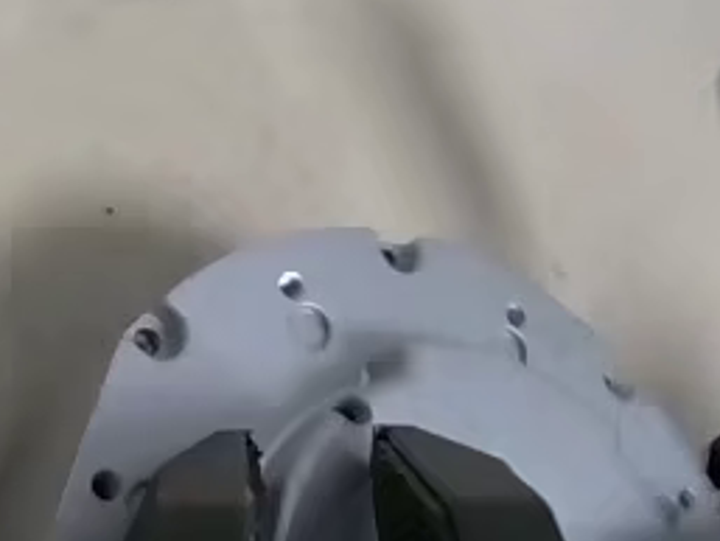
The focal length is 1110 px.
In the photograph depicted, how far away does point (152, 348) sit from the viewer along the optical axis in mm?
107

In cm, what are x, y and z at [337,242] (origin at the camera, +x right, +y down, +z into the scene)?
(-0.3, -0.3, 12.4)

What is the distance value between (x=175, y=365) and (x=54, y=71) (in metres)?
0.060

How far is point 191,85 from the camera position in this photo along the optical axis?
0.171 m

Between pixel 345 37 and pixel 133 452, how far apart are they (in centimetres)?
13.0

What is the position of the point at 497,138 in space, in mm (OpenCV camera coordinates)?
(28, -28, 247)

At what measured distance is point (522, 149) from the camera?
255 mm

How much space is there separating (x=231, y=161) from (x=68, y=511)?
9.0cm

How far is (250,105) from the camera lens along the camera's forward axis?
0.182 metres

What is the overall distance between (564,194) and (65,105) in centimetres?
14.5

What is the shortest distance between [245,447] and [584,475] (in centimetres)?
4.9

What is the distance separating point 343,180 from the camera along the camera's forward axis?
0.198 metres

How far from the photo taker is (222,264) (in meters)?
0.114

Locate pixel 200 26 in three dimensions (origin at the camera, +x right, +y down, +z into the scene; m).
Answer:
(-0.026, -0.039, 0.177)

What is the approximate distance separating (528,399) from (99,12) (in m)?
0.082

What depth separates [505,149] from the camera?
24.9cm

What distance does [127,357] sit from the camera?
10.2 cm

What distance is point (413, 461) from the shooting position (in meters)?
0.091
